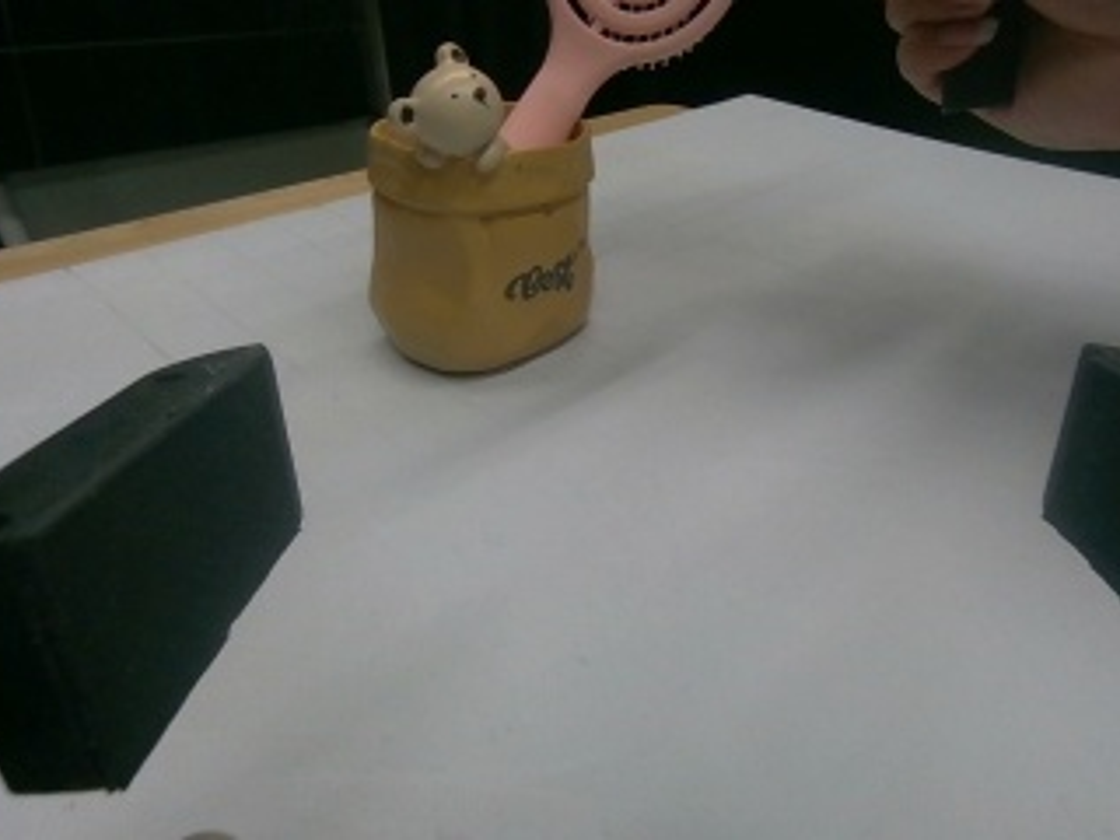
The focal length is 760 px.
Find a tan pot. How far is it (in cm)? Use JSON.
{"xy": [481, 271], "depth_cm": 25.3}
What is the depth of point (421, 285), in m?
0.26
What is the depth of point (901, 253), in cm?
39.2
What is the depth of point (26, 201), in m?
1.38
